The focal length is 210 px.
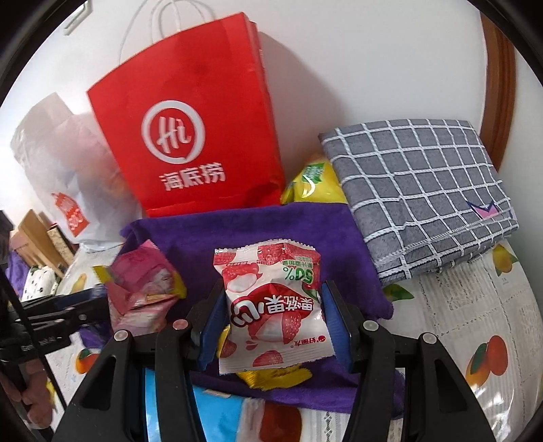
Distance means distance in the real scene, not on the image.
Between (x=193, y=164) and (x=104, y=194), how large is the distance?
0.180 metres

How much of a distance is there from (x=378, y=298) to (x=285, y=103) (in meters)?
0.288

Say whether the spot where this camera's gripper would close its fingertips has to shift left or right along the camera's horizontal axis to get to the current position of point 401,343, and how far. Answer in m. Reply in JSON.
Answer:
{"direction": "right", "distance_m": 0.050}

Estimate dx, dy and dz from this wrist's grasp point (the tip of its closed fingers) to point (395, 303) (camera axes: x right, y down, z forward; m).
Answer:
(0.120, 0.037, 0.050)

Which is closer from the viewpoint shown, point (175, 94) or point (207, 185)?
point (175, 94)

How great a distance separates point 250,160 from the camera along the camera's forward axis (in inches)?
9.29

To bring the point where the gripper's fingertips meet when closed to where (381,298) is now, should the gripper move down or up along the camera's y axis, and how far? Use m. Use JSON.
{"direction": "down", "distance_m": 0.021}

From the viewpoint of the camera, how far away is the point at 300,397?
0.112 meters

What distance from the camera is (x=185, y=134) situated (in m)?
0.207

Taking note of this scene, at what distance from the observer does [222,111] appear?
192mm

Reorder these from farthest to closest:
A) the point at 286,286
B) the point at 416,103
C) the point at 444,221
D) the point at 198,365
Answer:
the point at 416,103 → the point at 444,221 → the point at 286,286 → the point at 198,365

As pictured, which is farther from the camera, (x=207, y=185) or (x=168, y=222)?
(x=168, y=222)

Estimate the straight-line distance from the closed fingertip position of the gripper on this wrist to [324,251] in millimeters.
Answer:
116

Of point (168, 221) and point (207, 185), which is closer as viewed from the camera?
point (207, 185)

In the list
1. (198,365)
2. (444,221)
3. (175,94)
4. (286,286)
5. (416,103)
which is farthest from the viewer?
(416,103)

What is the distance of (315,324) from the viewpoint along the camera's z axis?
9.9 centimetres

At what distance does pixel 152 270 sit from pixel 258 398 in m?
0.160

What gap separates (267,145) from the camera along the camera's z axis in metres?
0.226

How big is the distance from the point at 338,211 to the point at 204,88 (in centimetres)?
20.5

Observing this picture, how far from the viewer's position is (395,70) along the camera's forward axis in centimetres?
21.8

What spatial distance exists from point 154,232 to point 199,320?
272 mm

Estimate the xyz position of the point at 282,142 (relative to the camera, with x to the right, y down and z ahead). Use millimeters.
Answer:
(11, -145, 323)

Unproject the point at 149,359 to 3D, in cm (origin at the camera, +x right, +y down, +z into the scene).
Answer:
(-5.1, 5.1, 6.1)

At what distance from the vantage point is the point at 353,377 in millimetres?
121

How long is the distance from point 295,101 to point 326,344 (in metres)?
0.313

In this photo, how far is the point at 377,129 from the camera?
0.859ft

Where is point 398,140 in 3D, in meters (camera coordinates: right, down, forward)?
(0.185, -0.137, 0.255)
